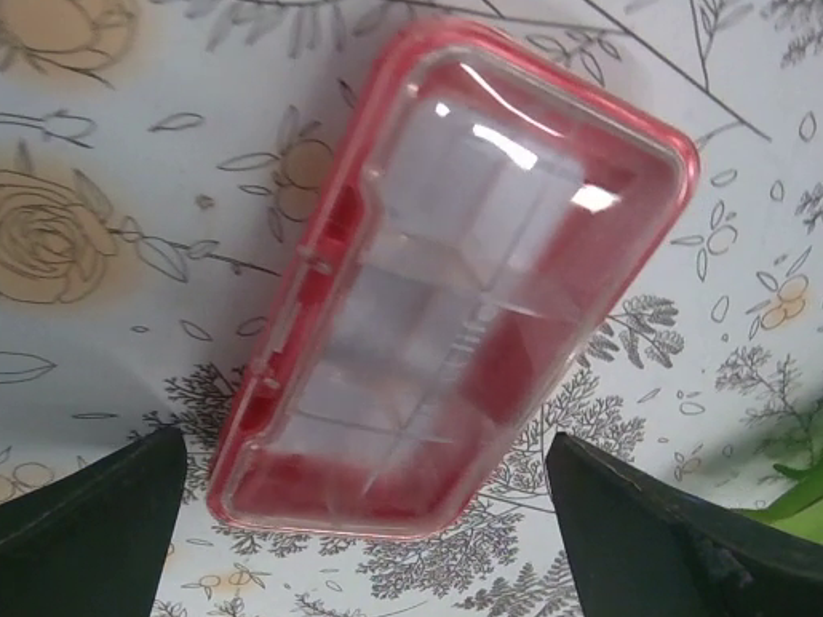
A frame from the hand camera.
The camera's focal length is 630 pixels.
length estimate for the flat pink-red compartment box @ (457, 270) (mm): 115
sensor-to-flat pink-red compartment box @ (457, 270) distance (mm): 132
